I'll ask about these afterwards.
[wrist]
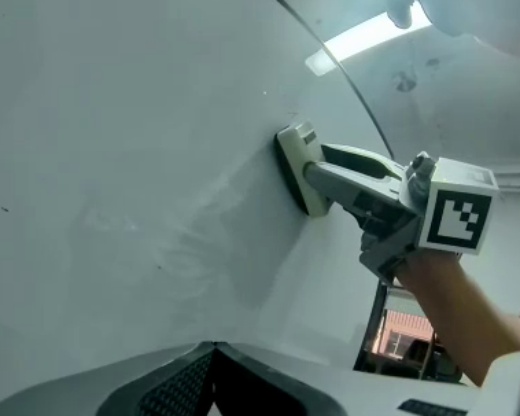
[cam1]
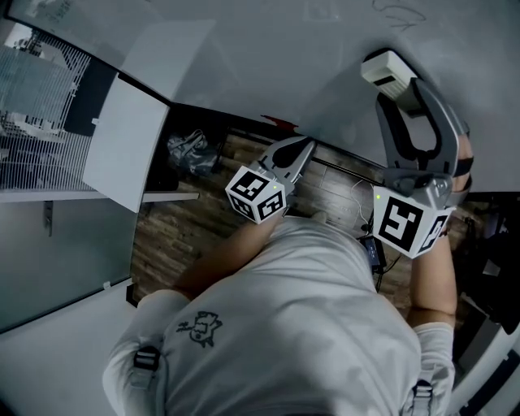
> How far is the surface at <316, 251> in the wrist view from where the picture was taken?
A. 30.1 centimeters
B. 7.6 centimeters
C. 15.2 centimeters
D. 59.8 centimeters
A
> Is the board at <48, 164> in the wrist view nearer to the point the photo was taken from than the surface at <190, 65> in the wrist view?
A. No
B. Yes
B
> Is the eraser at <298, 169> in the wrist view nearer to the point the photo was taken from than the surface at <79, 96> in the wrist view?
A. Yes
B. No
B
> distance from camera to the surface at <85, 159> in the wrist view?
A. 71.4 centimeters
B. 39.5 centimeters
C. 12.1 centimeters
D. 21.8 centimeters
C
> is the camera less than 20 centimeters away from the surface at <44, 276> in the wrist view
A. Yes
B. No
A
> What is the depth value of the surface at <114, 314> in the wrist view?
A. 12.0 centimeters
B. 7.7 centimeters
A
